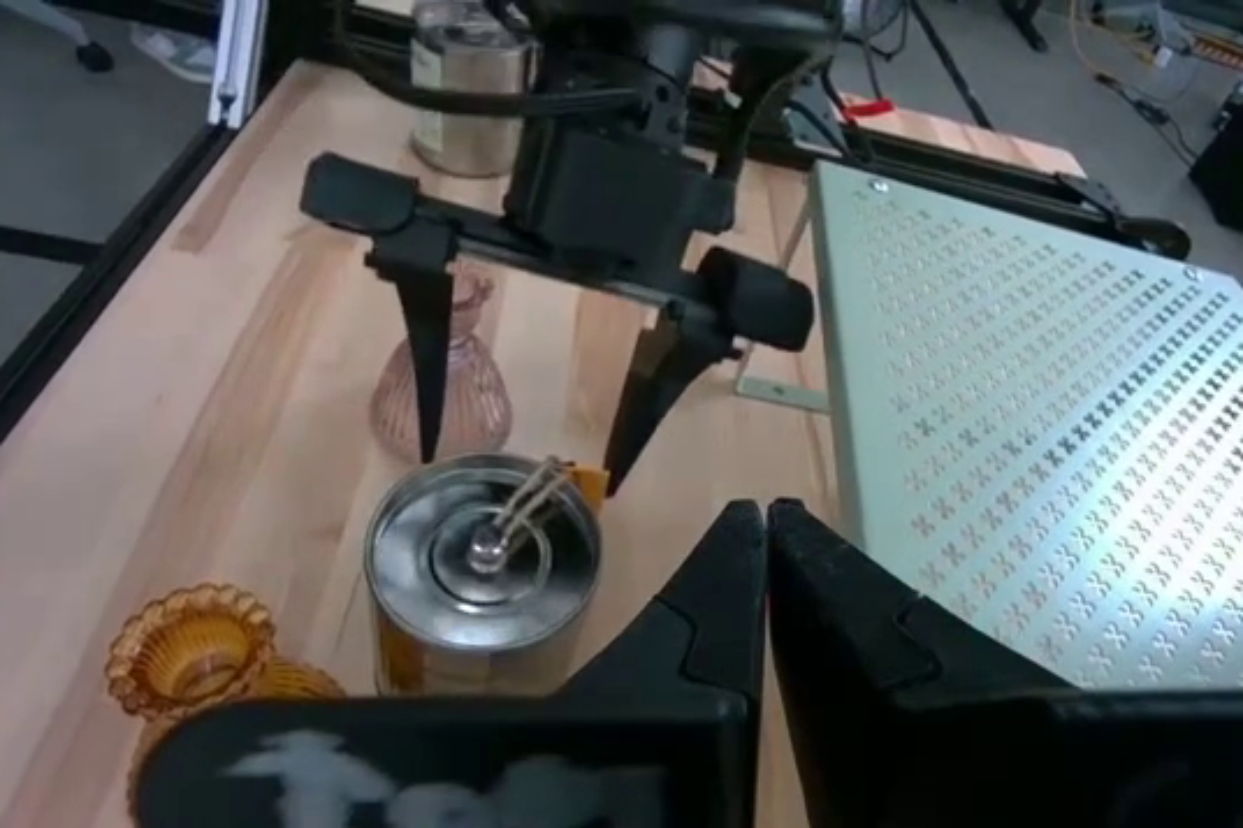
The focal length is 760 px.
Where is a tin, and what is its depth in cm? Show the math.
Location: (462, 618)
Edge pixels: (367, 579), (597, 567)
Apparent size = sqrt((597 - 367)^2 + (579 - 567)^2) = 230 px
Real size ≈ 6.9 cm
Distance from the camera = focal length * real size / apparent size = 760 * 6.9 / 230 = 22.8 cm
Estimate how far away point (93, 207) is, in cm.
147.5
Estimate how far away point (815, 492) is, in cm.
41.3
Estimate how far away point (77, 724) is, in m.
0.256
